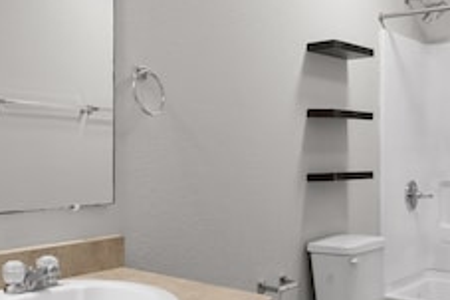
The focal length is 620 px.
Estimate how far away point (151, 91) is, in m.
2.089
